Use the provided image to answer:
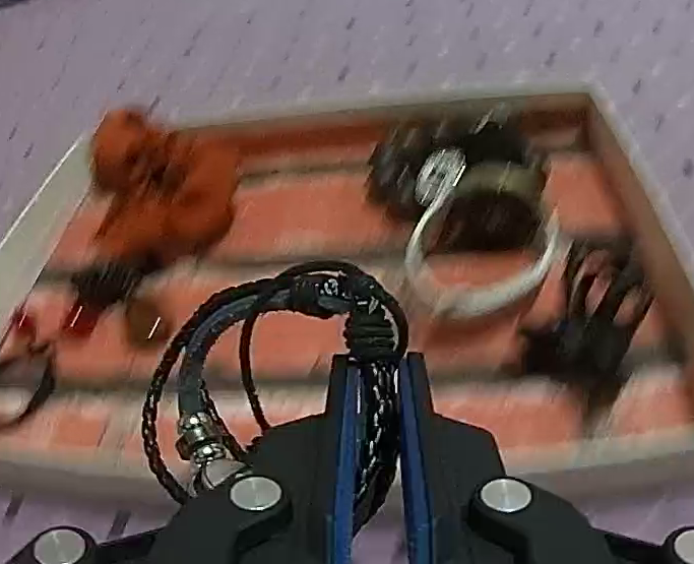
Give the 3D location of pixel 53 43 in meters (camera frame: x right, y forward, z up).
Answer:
(-0.385, 0.709, 0.300)

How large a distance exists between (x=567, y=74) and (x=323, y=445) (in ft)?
1.293

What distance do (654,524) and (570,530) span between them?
14.0 cm

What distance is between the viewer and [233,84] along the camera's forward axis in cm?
48.1

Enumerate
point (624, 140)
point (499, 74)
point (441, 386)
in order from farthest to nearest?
point (499, 74)
point (624, 140)
point (441, 386)

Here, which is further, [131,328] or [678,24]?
[678,24]

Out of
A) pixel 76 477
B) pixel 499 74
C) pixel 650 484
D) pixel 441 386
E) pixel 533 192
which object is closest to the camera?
pixel 650 484

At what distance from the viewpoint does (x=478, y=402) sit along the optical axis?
0.768ft

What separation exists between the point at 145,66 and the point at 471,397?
0.471 m

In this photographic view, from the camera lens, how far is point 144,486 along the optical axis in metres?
0.202

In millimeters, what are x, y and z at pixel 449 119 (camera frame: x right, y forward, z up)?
(59, 350, 93)

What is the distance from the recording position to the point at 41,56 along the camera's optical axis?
67.9 cm

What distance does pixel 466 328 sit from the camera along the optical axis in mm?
262

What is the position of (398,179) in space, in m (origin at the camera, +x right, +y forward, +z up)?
(0.027, 0.321, 0.053)

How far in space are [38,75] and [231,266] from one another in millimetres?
476

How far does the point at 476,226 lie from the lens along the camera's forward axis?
0.935ft

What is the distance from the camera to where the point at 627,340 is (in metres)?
0.218

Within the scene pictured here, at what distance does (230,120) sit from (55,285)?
144 mm

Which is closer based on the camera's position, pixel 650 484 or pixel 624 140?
pixel 650 484

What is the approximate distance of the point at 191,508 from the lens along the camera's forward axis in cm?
7.8

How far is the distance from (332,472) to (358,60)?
0.437 m

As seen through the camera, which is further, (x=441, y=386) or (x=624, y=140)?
(x=624, y=140)

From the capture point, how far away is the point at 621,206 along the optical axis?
0.300 metres
